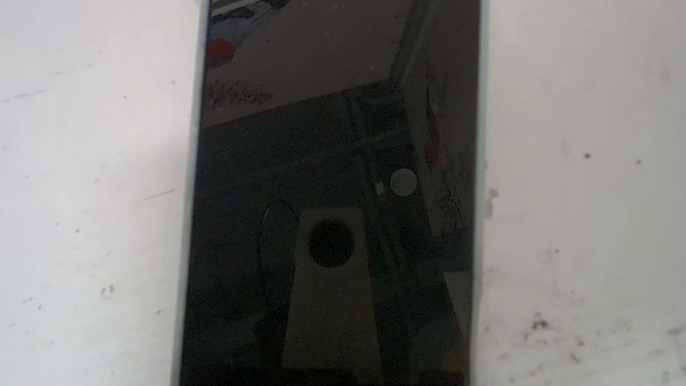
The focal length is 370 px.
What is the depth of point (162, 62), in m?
0.109
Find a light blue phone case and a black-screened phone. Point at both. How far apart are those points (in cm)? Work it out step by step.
Light blue phone case: pixel (195, 118), depth ≈ 10.2 cm
Black-screened phone: pixel (337, 176), depth ≈ 9.9 cm
Offset in the image plane ≈ 4.1 cm
Depth offset = 10.2 - 9.9 = 0.3 cm
Straight-line distance = sqrt(offset in the image plane^2 + depth offset^2) = sqrt(4.1^2 + 0.3^2) = 4.1 cm
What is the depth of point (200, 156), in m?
0.101
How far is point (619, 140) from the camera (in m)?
0.104
